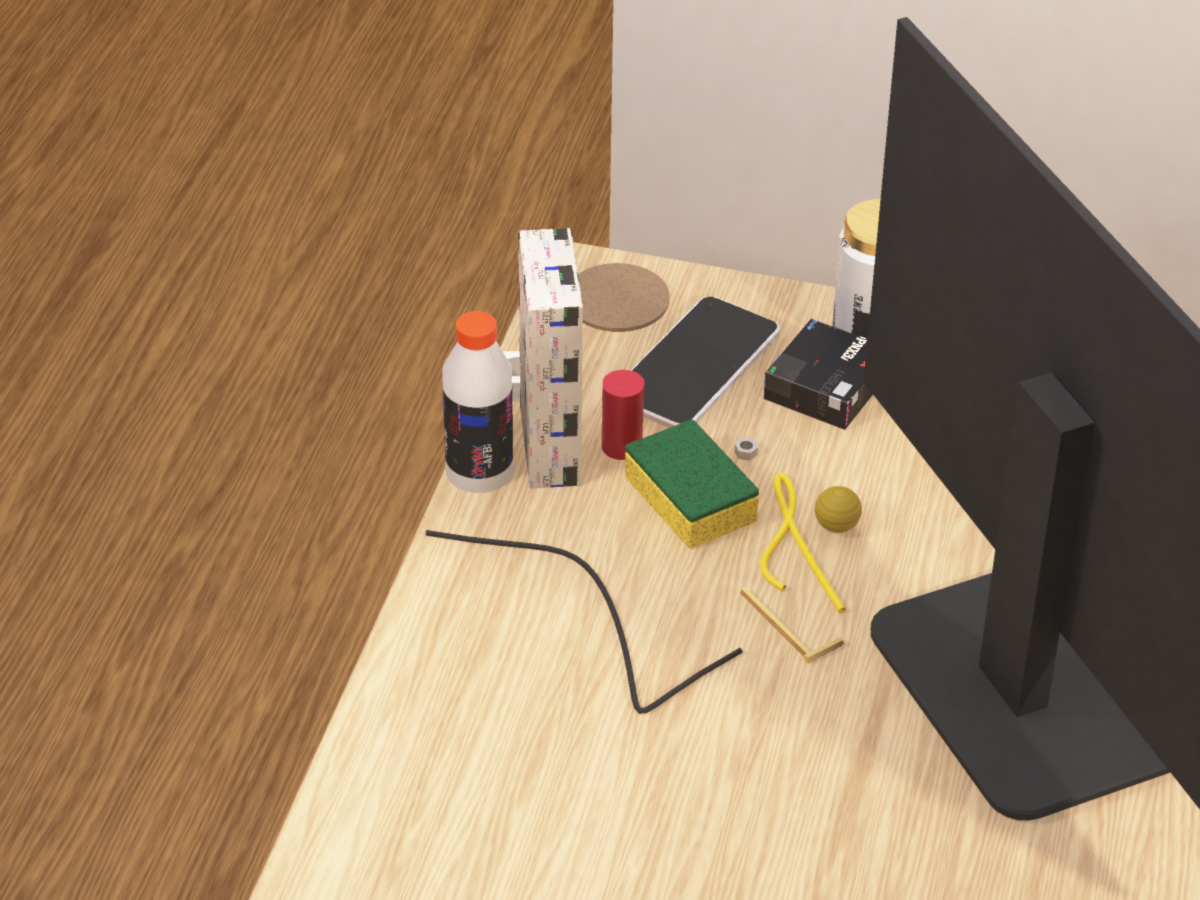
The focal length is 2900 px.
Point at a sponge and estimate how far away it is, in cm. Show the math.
Position in the image: (691, 483)
Endpoints: (657, 513), (724, 453)
Size in the image = sqrt((724 - 657)**2 + (513 - 453)**2) = 90 px
True size ~ 7.0 cm
Depth = focal length * true size / size in the image = 2900 * 7.0 / 90 = 225.6 cm
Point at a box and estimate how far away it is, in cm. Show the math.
Position in the image: (550, 357)
Endpoints: (550, 229), (552, 486)
Size in the image = sqrt((552 - 550)**2 + (486 - 229)**2) = 257 px
True size ~ 20.1 cm
Depth = focal length * true size / size in the image = 2900 * 20.1 / 257 = 226.8 cm
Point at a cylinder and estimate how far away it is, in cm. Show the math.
Position in the image: (621, 411)
Endpoints: (621, 459), (623, 370)
Size in the image = sqrt((623 - 621)**2 + (459 - 370)**2) = 89 px
True size ~ 7.2 cm
Depth = focal length * true size / size in the image = 2900 * 7.2 / 89 = 234.6 cm
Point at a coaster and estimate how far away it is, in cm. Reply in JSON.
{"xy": [622, 297], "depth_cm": 241.7}
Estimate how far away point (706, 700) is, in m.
2.081
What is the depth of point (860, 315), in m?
2.330
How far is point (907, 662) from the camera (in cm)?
209.7
